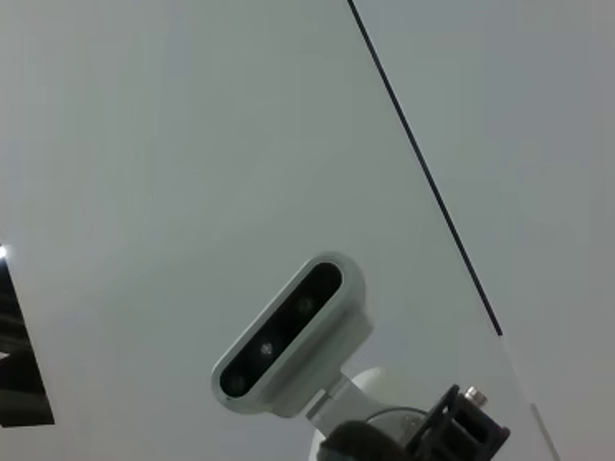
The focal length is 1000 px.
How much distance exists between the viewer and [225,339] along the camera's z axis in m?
0.864

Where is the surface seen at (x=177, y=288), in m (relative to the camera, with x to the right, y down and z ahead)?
(-0.115, 0.051, 0.882)

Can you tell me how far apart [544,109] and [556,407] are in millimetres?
244

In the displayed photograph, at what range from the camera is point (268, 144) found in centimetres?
88.8

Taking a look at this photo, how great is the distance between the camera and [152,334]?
0.879m

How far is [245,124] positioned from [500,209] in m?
0.237

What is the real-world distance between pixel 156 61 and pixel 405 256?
29.8 centimetres

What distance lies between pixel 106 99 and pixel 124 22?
0.077m

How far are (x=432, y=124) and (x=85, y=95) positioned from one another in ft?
1.073

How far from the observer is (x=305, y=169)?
2.876 feet

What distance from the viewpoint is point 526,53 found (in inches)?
33.55

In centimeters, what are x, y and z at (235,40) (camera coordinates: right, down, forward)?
(-6.6, -17.4, 91.2)

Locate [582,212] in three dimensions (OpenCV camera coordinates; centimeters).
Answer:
(22.3, -1.5, 82.1)

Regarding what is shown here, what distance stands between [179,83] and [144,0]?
0.092m

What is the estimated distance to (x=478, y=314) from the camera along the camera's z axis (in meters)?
0.824

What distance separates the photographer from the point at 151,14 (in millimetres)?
936

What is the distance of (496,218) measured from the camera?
83.4 centimetres

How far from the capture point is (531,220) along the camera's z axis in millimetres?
829
